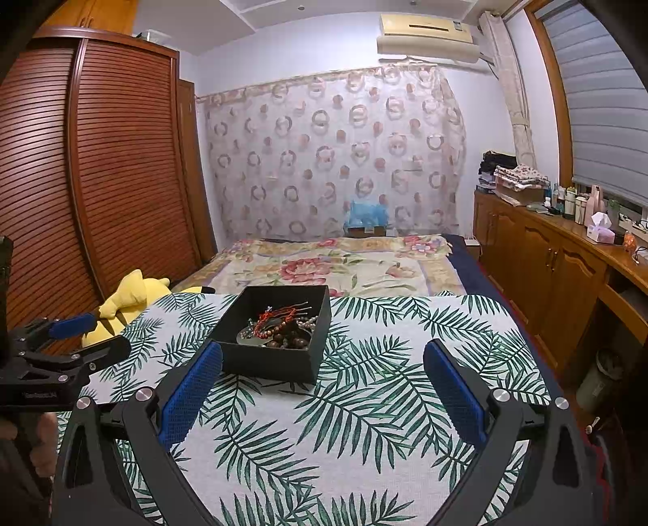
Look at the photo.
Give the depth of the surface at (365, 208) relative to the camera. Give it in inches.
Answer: Around 81.0 inches.
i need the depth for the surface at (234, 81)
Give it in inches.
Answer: Around 67.9 inches.
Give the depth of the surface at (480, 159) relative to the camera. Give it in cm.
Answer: Around 168.9 centimetres.
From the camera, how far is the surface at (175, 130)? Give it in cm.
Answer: Around 107.3 centimetres.
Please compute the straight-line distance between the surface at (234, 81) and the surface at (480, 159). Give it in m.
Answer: Around 2.346 metres.
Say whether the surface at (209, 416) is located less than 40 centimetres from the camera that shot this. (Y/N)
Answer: Y.
